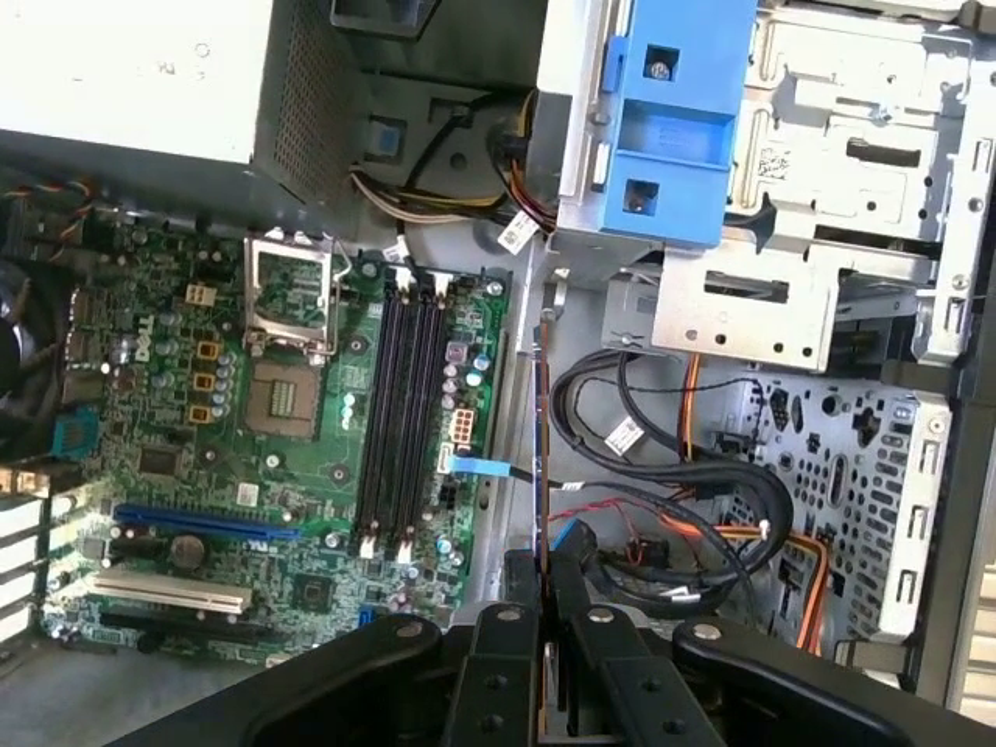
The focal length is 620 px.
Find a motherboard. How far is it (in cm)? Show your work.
Location: (296, 385)
Opposite edges: (251, 662), (295, 237)
Apparent span = √((295 − 251)² + (662 − 237)²) = 427 px
Real span ≈ 24.8 cm
Depth = focal length × real span / apparent span = 620 × 24.8 / 427 = 36.0 cm
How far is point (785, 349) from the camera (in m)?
0.209
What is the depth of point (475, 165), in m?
0.359
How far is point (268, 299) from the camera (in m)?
0.352
